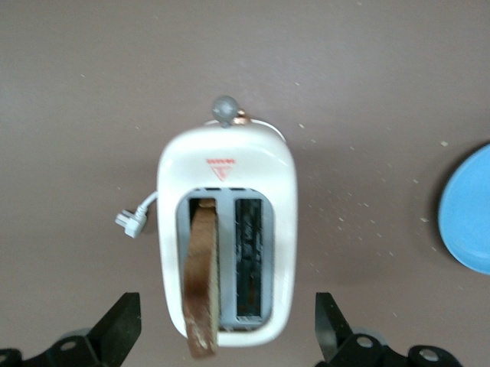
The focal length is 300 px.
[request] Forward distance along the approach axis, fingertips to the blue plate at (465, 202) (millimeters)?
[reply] 250
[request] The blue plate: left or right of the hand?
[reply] right
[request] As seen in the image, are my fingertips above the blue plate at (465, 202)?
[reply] no
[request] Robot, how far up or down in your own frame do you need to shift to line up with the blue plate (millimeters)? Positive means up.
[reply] 19
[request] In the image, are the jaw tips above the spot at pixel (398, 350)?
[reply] yes
